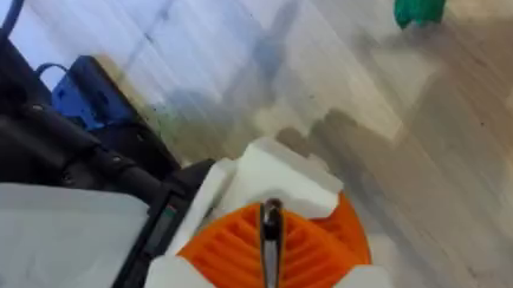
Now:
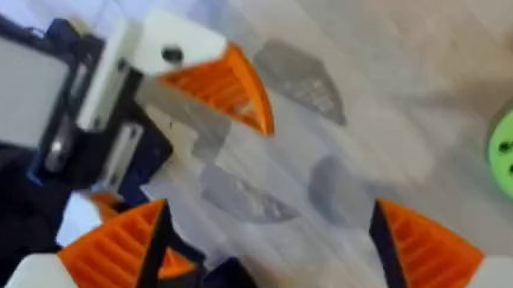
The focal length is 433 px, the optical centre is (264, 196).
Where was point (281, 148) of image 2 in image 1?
hidden
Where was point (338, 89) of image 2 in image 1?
[405, 173]
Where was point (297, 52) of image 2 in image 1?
[362, 129]
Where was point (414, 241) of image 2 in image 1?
on the gripper
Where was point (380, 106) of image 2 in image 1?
[449, 198]
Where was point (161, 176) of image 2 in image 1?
hidden
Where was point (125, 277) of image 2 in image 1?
on the gripper
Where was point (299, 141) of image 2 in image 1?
hidden
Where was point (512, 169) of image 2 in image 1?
out of view
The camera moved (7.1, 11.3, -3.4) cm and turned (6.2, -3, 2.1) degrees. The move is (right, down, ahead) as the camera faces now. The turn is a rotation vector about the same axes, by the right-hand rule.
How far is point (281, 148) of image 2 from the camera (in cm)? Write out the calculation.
Same point in image 1: hidden, so can't triangulate
Estimated depth: about 42.4 cm
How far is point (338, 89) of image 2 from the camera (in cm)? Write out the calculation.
Same point in image 1: (405, 173)
Lens distortion: small
Corrected for the turn = (405, 173) rotated by (-6.2, 3, -2.1) degrees = (430, 214)
Disparity in y = 214 - 89 = 125 px
Pixels from centre = 214 - 196 = 18 px
Depth = (focal length * move down - pixels from centre * move ahead) / disparity = (433 * 11.3 - 18 * (-3.4)) / 125 = (4892.9 - (-61.2)) / 125 = 4954.1 / 125 = 39.6 cm
